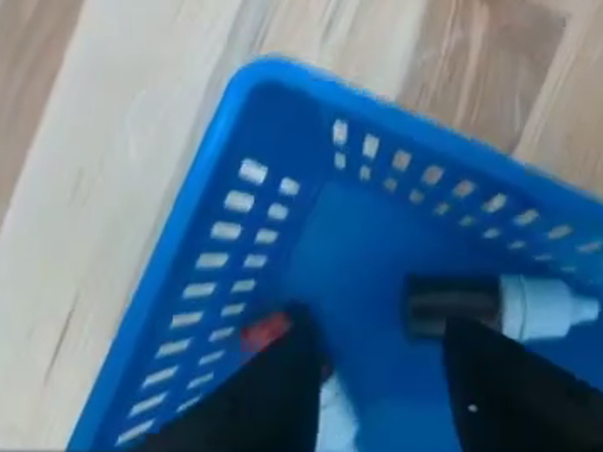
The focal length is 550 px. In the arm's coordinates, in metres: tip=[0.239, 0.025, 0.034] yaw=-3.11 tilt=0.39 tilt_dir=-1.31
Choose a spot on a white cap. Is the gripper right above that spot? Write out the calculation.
White cap: at (536, 308)
Going straight down, the gripper lands at: (390, 313)
Offset right in the image ~ 0.036 m
Offset up in the image ~ 0.003 m
Image right, in the arm's axes = (cos(yaw), sin(yaw)) = (cos(-3.11), sin(-3.11)) = (-1.000, -0.032)
Image up, in the arm's axes = (-sin(yaw), cos(yaw)) = (0.032, -1.000)
Move = offset right * image right + offset up * image up = 0.036 * (-1.000, -0.032) + 0.003 * (0.032, -1.000) = (-0.036, -0.004) m
Target = tip + move = (0.239, 0.025) + (-0.036, -0.004) = (0.203, 0.021) m
Length of the move = sqrt((-0.036)**2 + (-0.004)**2) = 0.036 m
Lined up (within 0.02 m)? 0.036 >= 0.02, so no
